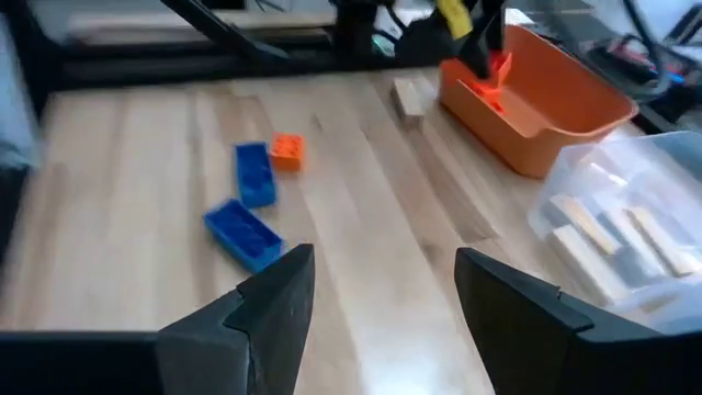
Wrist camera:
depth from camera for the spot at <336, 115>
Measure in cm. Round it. Roughly 43 cm.
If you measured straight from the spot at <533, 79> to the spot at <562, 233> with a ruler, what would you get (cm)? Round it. Roughly 25 cm.
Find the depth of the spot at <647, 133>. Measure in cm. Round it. Roughly 50 cm.
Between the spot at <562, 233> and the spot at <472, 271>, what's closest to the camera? The spot at <472, 271>.
